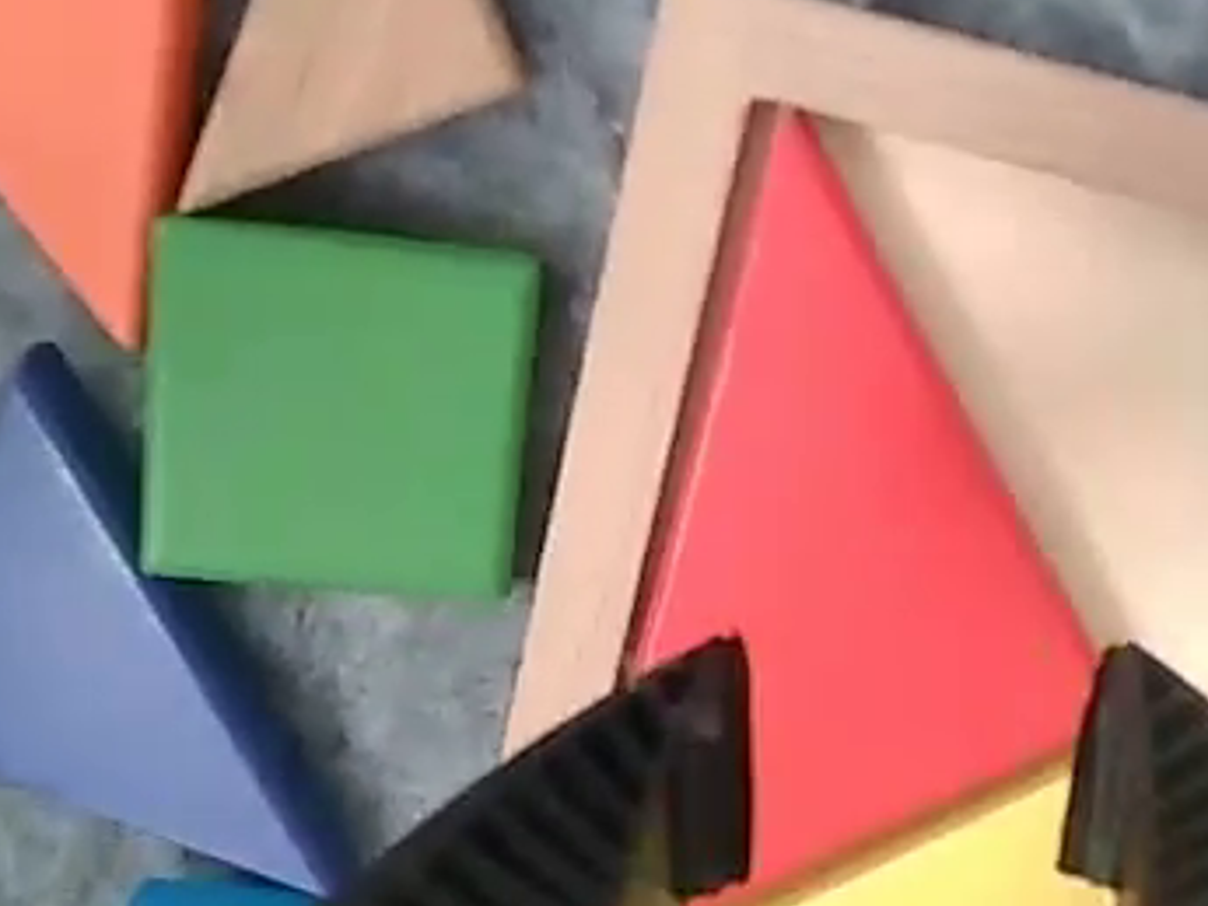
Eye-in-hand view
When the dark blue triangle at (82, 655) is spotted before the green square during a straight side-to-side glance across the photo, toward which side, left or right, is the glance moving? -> Right.
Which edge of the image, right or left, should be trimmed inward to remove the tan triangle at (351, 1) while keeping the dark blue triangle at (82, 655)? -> Right.
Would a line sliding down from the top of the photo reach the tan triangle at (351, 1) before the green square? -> Yes.
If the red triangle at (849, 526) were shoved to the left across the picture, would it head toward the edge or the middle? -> The middle.
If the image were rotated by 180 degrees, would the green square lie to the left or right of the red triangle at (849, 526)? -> Right.
